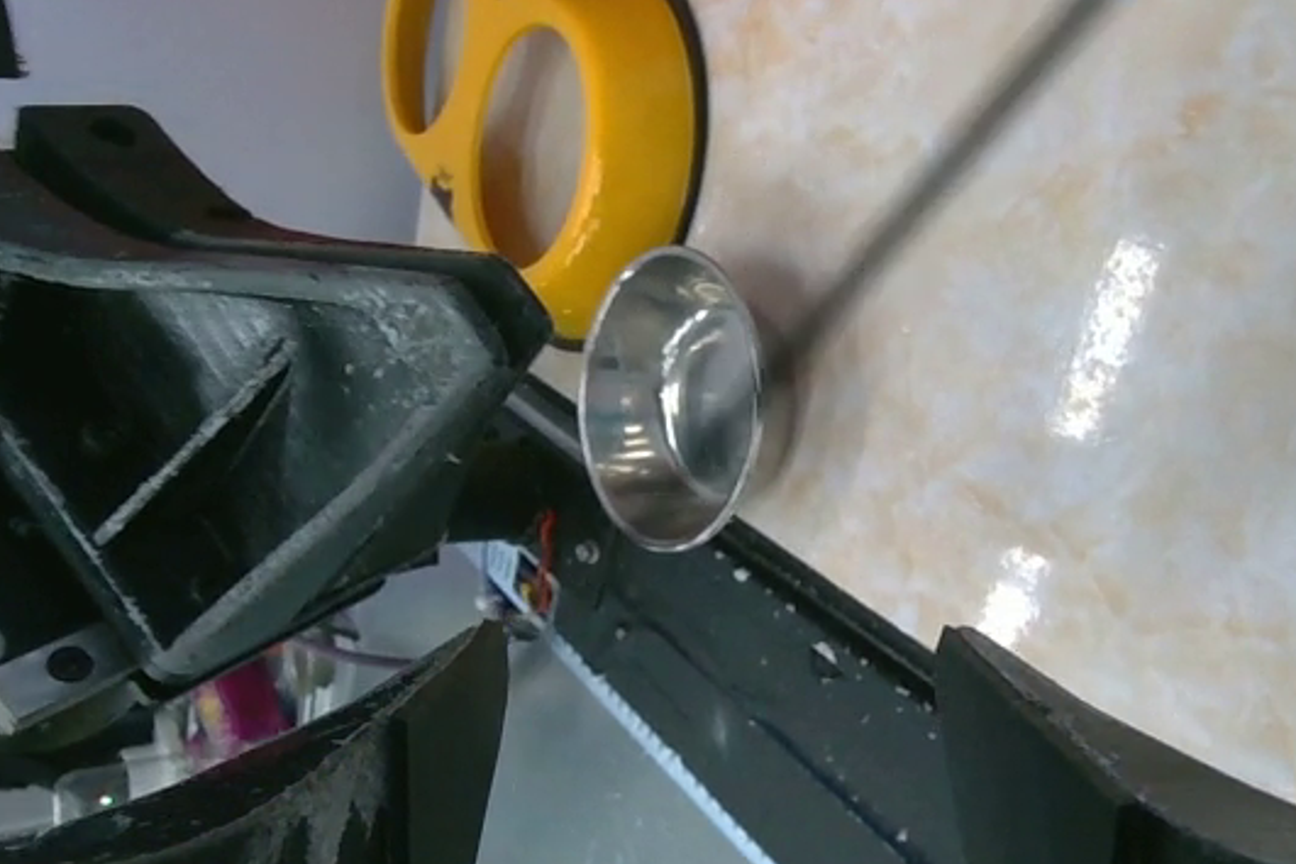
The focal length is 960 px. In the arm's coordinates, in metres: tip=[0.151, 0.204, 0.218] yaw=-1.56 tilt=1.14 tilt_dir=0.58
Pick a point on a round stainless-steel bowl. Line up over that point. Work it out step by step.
Round stainless-steel bowl: pixel (674, 357)
Where the gripper would land: (1254, 583)
Error right in the picture ≈ -0.276 m
Error up in the picture ≈ 0.100 m
Picture right, in the arm's axes = (cos(yaw), sin(yaw)) = (cos(-1.56), sin(-1.56)) = (0.011, -1.000)
Picture up, in the arm's axes = (-sin(yaw), cos(yaw)) = (1.000, 0.011)
Move = error right × picture right + error up × picture up = -0.276 × (0.011, -1.000) + 0.100 × (1.000, 0.011) = (0.097, 0.277) m
Goal = tip + move = (0.151, 0.204) + (0.097, 0.277) = (0.248, 0.481) m
Distance to move = √(0.097² + 0.277²) = 0.293 m
Lined up before moving (within 0.02 m)? 0.293 ≥ 0.02, so no
